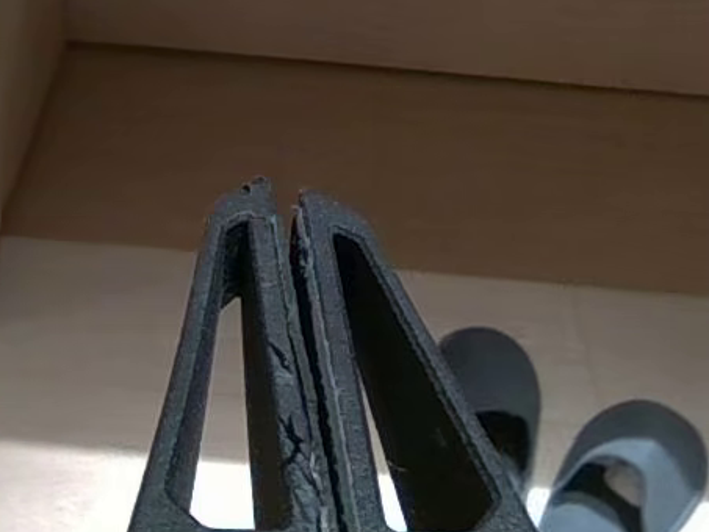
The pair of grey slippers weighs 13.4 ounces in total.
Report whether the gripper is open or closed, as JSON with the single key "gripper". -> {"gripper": "closed"}
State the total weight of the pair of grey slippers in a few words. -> 13.4 ounces
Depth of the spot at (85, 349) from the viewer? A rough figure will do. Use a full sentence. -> The range from the camera to the spot at (85, 349) is 95 centimetres.
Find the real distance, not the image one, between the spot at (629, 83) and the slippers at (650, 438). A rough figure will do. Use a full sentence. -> Between the spot at (629, 83) and the slippers at (650, 438), the distance is 63 centimetres.
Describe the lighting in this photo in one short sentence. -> Bright light falls across the bottom of the scene while the upper part is in shadow.
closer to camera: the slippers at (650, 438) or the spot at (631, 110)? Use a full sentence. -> Checking the slippers at (650, 438) against the spot at (631, 110), the one with less depth is the slippers at (650, 438).
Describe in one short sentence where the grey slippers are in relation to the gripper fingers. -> The grey slippers are to the right of the gripper fingers in the view.
